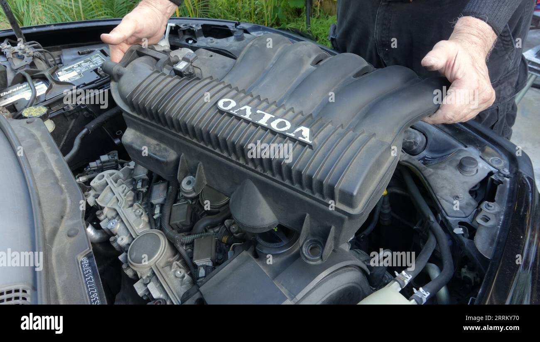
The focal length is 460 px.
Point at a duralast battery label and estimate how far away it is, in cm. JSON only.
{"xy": [79, 68], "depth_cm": 110.7}
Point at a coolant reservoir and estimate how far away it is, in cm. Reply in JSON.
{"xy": [386, 296], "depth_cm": 64.6}
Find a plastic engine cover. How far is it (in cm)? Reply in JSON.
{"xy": [278, 115], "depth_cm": 70.5}
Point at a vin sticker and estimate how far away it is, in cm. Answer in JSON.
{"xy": [91, 279], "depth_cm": 65.9}
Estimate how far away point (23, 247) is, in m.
0.644
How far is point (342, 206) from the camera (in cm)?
63.1
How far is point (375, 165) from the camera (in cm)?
63.2
